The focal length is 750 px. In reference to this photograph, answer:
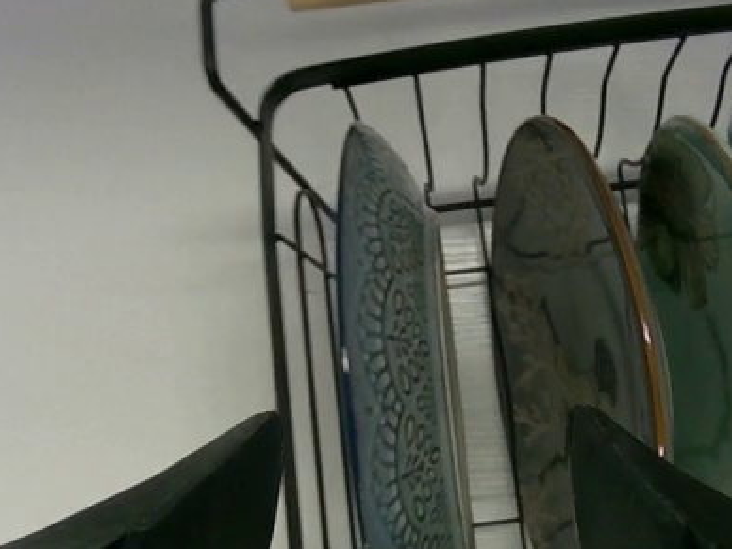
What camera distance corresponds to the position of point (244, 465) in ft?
0.399

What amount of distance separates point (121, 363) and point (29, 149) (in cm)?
13.8

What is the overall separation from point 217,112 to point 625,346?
30.9 centimetres

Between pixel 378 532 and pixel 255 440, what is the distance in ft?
0.276

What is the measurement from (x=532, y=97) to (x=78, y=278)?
0.912 feet

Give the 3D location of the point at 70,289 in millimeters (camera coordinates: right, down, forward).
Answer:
(-164, 9, 439)

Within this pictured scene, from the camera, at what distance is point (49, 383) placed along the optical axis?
0.429 metres

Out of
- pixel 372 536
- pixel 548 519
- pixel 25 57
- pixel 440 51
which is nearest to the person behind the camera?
pixel 372 536

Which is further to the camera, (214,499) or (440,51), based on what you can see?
(440,51)

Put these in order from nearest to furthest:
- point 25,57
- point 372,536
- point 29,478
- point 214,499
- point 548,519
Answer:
1. point 214,499
2. point 372,536
3. point 548,519
4. point 29,478
5. point 25,57

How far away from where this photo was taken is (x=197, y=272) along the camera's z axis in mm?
433

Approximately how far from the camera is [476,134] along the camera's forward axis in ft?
1.413

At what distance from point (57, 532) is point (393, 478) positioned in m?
0.121

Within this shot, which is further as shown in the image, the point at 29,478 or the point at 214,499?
the point at 29,478

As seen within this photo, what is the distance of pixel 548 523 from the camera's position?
0.326 metres

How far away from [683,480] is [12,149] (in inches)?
17.66

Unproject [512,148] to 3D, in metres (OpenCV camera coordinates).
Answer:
(0.062, -0.053, 0.313)

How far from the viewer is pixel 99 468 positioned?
1.365 ft

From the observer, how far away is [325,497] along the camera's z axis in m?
0.400

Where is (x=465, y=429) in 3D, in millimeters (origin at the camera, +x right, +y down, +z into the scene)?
(54, 84, 397)

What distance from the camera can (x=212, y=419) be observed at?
41.5 centimetres

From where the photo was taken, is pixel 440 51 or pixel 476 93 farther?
pixel 476 93

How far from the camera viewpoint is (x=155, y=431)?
16.42 inches
